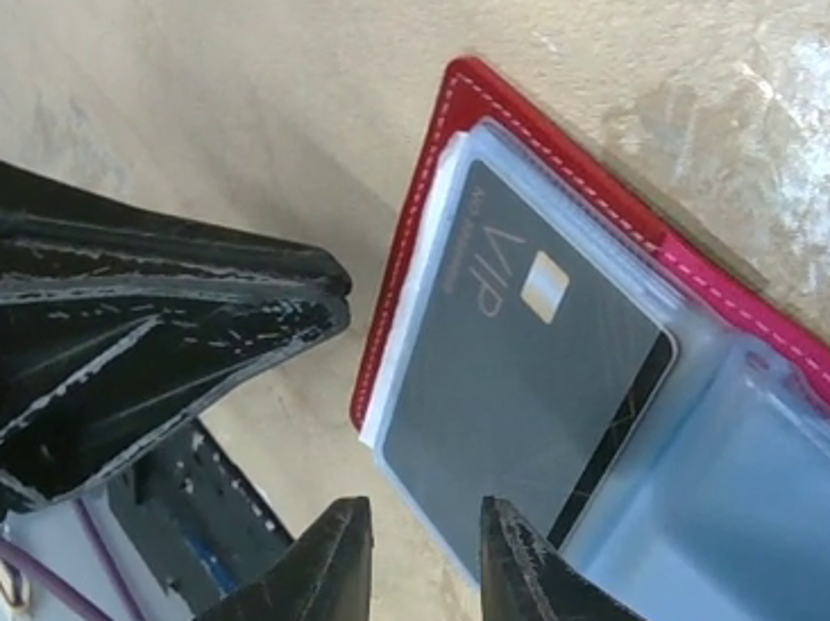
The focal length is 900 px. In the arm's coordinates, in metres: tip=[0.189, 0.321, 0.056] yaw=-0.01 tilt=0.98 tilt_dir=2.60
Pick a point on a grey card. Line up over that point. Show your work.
Grey card: at (534, 368)
Going straight down, the gripper lands at: (557, 460)
Offset right in the picture ≈ -0.007 m
Offset up in the picture ≈ 0.017 m
Picture right, in the arm's axes = (cos(yaw), sin(yaw)) = (cos(-0.01), sin(-0.01)) = (1.000, -0.010)
Picture up, in the arm's axes = (-sin(yaw), cos(yaw)) = (0.010, 1.000)
Move = offset right × picture right + offset up × picture up = -0.007 × (1.000, -0.010) + 0.017 × (0.010, 1.000) = (-0.007, 0.017) m
Target = tip + move = (0.189, 0.321) + (-0.007, 0.017) = (0.182, 0.338) m
Distance to move = √((-0.007)² + 0.017²) = 0.018 m
Already lined up (within 0.02 m)? 0.018 < 0.02, so yes
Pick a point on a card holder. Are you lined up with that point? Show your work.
Card holder: at (776, 515)
Going straight down, the gripper lands at: (557, 460)
Offset right in the picture ≈ 0.044 m
Offset up in the picture ≈ 0.009 m, after correcting for the viewing angle (in raw pixels, the point is below the landing spot)
Picture right, in the arm's axes = (cos(yaw), sin(yaw)) = (cos(-0.01), sin(-0.01)) = (1.000, -0.010)
Picture up, in the arm's axes = (-sin(yaw), cos(yaw)) = (0.010, 1.000)
Move = offset right × picture right + offset up × picture up = 0.044 × (1.000, -0.010) + 0.009 × (0.010, 1.000) = (0.044, 0.009) m
Target = tip + move = (0.189, 0.321) + (0.044, 0.009) = (0.233, 0.330) m
Distance to move = √(0.044² + 0.009²) = 0.045 m
Lined up (within 0.02 m)? 0.045 ≥ 0.02, so no
